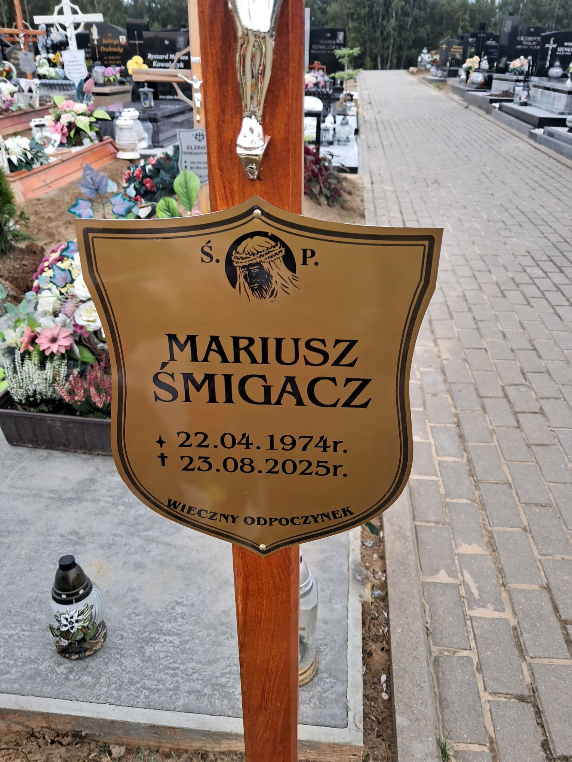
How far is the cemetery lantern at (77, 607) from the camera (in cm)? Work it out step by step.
Edge pixels: (70, 555), (81, 658)
Physical span ≈ 22.5 cm
Span in the image = √((81 − 70)² + (658 − 555)²) = 104 px
Focal length ≈ 590 px
Distance = focal length × physical span / span in the image = 590 × 22.5 / 104 = 127.6 cm
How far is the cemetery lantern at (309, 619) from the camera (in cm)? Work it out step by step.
Edge pixels: (302, 555), (300, 686)
Physical span ≈ 26.7 cm
Span in the image = √((302 − 300)² + (686 − 555)²) = 131 px
Distance = focal length × physical span / span in the image = 590 × 26.7 / 131 = 120.3 cm
